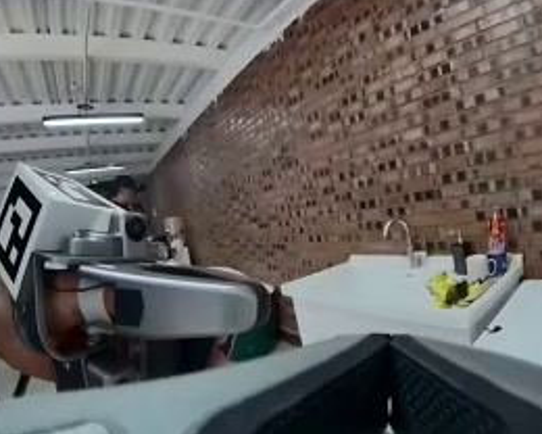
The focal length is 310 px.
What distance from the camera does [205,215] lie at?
4.084 meters

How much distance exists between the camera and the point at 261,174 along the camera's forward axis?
104.17 inches

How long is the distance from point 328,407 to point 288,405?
0.71 inches

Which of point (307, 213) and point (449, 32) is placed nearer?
point (449, 32)

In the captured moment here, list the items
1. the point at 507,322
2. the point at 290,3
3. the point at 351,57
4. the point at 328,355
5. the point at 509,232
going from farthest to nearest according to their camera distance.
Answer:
the point at 290,3 → the point at 351,57 → the point at 509,232 → the point at 507,322 → the point at 328,355

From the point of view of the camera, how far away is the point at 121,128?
17.919 ft

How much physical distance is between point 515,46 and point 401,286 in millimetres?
1066

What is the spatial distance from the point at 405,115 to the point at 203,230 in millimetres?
3304

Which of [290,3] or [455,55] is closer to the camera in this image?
[455,55]

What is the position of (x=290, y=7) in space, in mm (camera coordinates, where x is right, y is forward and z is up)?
(48, 1954, 1423)

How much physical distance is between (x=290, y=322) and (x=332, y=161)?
1422 mm

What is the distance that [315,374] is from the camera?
3.44 inches

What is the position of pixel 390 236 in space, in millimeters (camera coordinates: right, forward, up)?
(601, 1549, -111)

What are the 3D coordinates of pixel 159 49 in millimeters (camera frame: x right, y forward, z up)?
(-1154, 2939, 1546)

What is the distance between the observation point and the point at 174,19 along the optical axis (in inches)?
103.17

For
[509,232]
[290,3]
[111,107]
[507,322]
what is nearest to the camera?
[507,322]

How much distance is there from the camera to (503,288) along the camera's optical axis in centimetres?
85.7

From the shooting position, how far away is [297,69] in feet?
6.738

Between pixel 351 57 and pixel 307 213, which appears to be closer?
pixel 351 57

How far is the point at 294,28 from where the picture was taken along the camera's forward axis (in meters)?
2.027

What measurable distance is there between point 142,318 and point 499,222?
1.161 meters

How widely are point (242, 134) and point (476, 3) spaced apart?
2.214 metres

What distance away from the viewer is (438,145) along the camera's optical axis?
47.71 inches
